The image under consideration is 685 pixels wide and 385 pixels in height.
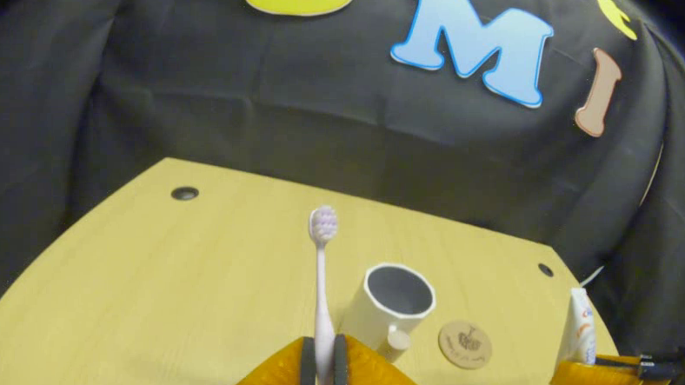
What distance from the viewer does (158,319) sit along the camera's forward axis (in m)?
0.240

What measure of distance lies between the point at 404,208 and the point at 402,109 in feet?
0.950

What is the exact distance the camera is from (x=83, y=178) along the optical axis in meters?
0.722

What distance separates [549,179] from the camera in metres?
0.662

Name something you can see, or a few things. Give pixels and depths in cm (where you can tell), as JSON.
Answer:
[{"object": "pale toothbrush", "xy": [322, 278]}, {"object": "tube", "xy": [576, 339]}, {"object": "wooden desktop", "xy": [168, 295], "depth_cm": 27.8}, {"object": "white cup", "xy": [392, 306]}, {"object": "round brown coaster", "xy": [464, 343], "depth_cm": 32.0}]

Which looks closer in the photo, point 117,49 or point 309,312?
point 309,312

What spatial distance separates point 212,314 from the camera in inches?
10.87

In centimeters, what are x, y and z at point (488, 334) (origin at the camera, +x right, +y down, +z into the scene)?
(24.4, 24.7, 34.9)

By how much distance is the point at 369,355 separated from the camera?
0.110 meters

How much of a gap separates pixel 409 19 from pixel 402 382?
726mm

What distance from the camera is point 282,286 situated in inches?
14.11

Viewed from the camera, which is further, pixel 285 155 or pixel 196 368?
pixel 285 155

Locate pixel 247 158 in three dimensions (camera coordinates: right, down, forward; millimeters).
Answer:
(-245, -105, 690)

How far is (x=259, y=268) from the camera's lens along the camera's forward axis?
381mm

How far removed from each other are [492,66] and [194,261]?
78.1cm

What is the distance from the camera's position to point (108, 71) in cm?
57.3

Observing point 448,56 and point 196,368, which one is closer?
point 196,368

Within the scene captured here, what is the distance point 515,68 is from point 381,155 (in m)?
0.457
